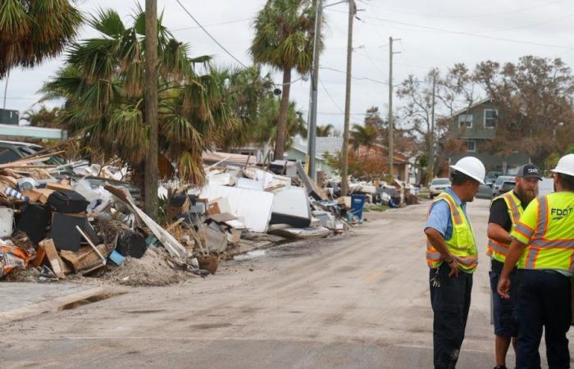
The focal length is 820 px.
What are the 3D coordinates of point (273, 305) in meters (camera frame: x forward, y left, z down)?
(11.29, 0.19, 1.66)

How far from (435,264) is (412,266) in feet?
34.4

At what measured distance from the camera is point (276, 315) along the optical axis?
33.9 ft

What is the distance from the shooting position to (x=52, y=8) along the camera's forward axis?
621 inches

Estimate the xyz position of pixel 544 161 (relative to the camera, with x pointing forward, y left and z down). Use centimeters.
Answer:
(7331, -2294, -201)

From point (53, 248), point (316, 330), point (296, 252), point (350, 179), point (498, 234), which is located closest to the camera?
point (498, 234)

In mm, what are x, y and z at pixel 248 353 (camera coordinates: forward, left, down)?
(7977, 378, 1644)

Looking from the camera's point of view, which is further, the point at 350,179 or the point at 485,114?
the point at 485,114

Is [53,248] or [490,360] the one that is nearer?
[490,360]

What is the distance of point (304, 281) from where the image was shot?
14352 millimetres

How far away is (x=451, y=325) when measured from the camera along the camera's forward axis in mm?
6324

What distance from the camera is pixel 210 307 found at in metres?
11.1

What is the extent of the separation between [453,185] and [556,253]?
0.94 meters

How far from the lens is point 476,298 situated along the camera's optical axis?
1223 cm

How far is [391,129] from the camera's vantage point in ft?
189

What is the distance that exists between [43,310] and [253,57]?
26590 mm

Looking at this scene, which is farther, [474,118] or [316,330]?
[474,118]

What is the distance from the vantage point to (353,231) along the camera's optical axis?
92.5 ft

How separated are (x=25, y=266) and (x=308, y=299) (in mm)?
5079

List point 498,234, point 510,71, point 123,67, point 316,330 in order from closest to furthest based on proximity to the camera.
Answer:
point 498,234 → point 316,330 → point 123,67 → point 510,71

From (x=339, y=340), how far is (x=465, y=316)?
2.33 m

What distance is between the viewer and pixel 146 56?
17.5 m

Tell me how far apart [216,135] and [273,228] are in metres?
5.69
